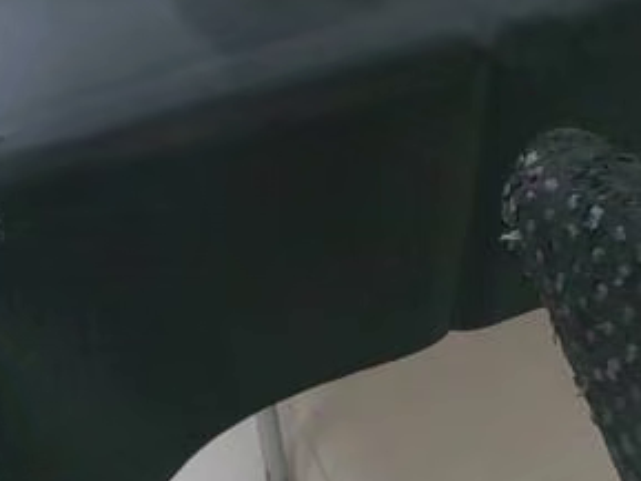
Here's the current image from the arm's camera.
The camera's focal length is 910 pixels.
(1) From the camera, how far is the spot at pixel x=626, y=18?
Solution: 27.8 cm
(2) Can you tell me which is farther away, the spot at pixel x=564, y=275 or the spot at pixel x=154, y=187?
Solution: the spot at pixel x=154, y=187
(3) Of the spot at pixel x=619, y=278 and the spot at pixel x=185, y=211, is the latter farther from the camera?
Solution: yep
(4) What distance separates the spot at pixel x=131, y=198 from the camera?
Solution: 23.9 cm
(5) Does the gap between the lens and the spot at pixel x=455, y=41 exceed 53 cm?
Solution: nope
